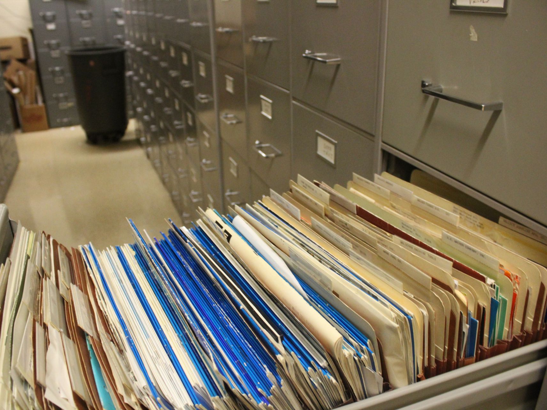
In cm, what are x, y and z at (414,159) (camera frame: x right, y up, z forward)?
(27, 9, 95)

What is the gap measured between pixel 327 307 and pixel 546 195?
0.34m

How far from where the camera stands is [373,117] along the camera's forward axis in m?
1.05

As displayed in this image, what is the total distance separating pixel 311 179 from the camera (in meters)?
1.42

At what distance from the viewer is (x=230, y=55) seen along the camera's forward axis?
2.02 metres

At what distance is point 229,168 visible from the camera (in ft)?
7.58

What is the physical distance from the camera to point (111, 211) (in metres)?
3.62

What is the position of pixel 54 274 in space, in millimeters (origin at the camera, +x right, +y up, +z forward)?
(-341, -109, 752)

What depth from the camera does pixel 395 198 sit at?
0.85 meters

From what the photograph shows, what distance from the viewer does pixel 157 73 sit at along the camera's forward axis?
12.1 feet

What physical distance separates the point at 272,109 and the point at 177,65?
60.9 inches

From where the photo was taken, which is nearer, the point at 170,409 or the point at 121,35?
the point at 170,409

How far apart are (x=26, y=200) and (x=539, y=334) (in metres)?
3.94

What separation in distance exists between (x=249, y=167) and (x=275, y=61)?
1.78 feet

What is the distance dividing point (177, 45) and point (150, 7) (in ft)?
2.65

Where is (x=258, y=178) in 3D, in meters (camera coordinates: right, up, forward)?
(-0.06, 0.10, 1.87)

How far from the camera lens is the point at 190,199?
316cm

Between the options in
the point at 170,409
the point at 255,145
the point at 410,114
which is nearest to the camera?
the point at 170,409

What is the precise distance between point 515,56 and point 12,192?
4179 mm

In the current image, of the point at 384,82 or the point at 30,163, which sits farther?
the point at 30,163

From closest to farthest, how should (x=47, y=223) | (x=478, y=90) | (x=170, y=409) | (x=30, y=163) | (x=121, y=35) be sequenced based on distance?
(x=170, y=409), (x=478, y=90), (x=47, y=223), (x=30, y=163), (x=121, y=35)

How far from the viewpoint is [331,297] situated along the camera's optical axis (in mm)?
645

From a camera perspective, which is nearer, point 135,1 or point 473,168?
point 473,168
